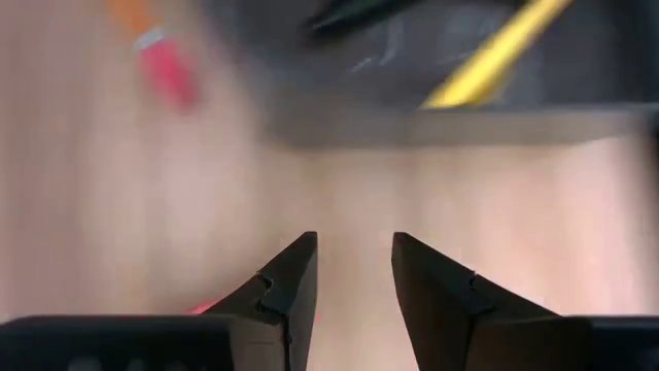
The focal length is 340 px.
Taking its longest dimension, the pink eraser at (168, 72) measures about three centimetres.
